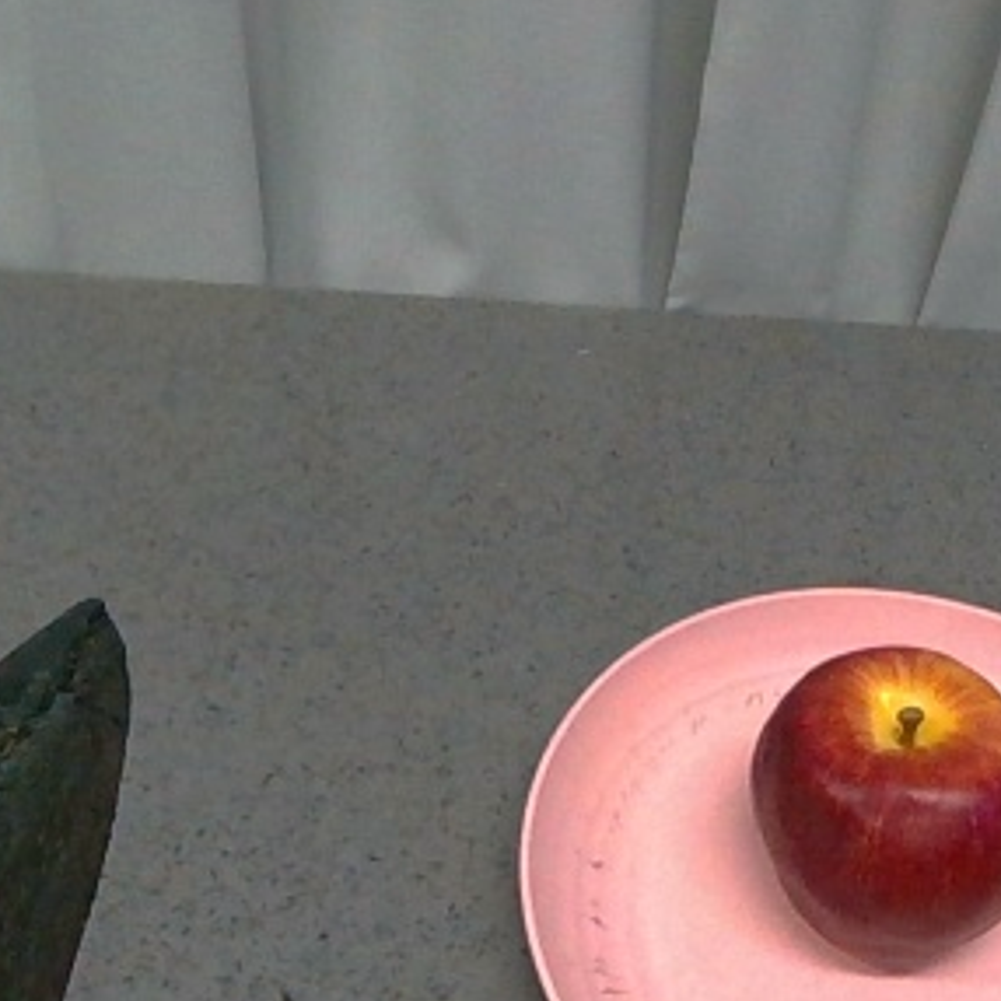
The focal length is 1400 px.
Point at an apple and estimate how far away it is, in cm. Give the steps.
Pixel: (897, 771)
Opposite edges: (823, 661), (974, 933)
Apparent size = √((974 − 823)² + (933 − 661)²) = 311 px
Physical size ≈ 7.9 cm
Distance = focal length × physical size ÷ apparent size = 1400 × 7.9 ÷ 311 = 35.6 cm
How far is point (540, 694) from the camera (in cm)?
47.7
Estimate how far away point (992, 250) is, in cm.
67.3
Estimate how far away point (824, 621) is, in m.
0.480
